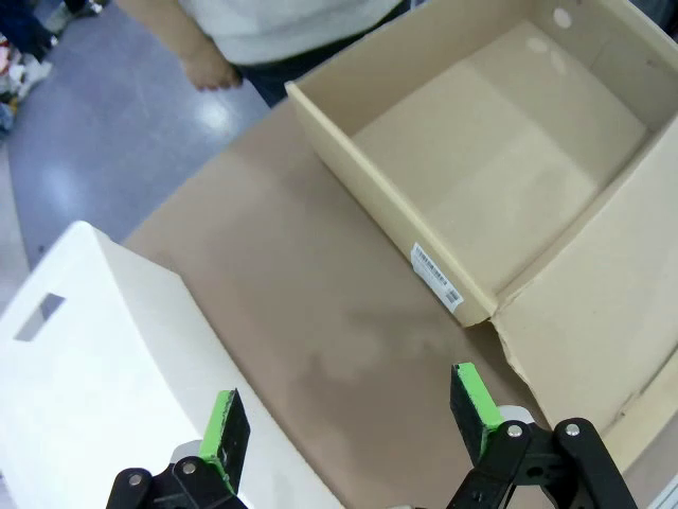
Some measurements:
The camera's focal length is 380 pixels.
Locate any box with one point.
Answer:
372,180
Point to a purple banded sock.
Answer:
There isn't a purple banded sock in this view.
Find any bin. Give the pixel, then the depth in centimeters.
Answer:
95,402, 30.9 centimetres
